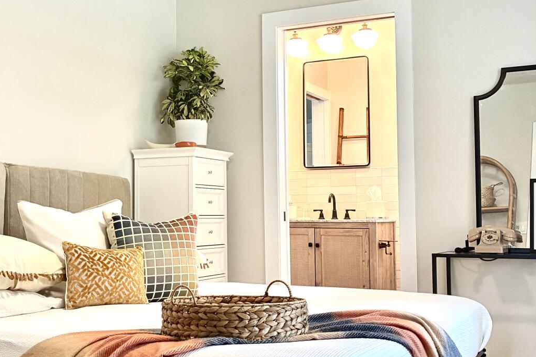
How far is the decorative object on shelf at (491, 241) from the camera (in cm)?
379.7
